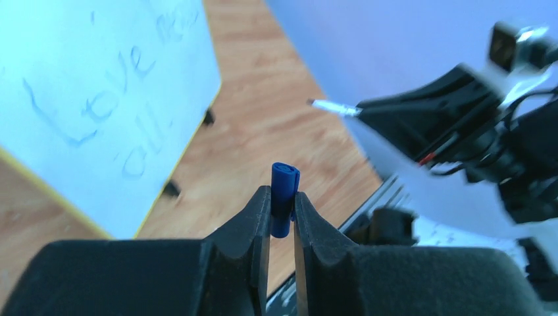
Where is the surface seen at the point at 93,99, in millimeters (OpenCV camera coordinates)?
(-183, -60, 271)

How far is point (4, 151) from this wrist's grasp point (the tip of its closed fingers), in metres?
0.212

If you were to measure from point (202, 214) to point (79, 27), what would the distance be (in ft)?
0.972

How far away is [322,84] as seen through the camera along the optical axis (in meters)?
0.877

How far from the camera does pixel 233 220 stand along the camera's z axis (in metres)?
0.098

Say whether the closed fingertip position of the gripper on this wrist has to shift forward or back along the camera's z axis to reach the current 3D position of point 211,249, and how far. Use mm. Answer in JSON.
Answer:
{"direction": "back", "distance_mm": 110}

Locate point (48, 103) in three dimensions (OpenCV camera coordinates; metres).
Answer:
(-0.193, -0.047, 0.229)

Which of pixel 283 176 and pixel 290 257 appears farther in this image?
pixel 290 257

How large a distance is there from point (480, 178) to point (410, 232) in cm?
19.0

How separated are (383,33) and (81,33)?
0.665 metres

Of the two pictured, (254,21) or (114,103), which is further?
(254,21)

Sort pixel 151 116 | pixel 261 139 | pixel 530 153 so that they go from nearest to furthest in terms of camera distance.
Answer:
pixel 530 153 < pixel 151 116 < pixel 261 139

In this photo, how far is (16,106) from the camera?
20.7 cm

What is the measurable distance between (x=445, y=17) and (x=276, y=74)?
0.397 m

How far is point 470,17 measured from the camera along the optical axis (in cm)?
58.8

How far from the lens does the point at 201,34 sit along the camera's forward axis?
1.459 feet

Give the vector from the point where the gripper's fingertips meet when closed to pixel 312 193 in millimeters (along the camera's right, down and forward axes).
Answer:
(61, 52, 463)

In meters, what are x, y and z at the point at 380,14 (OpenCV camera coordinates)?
(0.238, -0.364, 0.700)

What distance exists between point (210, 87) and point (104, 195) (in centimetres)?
26.8

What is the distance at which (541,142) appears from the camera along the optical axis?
285 millimetres

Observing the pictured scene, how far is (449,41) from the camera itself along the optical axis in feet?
2.056

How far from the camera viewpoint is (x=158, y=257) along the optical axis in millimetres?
33

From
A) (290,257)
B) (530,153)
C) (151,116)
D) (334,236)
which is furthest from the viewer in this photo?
(290,257)

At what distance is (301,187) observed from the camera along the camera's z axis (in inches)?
23.65

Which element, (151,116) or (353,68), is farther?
(353,68)

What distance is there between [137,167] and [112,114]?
7.7cm

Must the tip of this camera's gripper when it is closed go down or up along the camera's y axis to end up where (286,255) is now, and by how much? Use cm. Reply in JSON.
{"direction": "down", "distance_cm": 15.1}
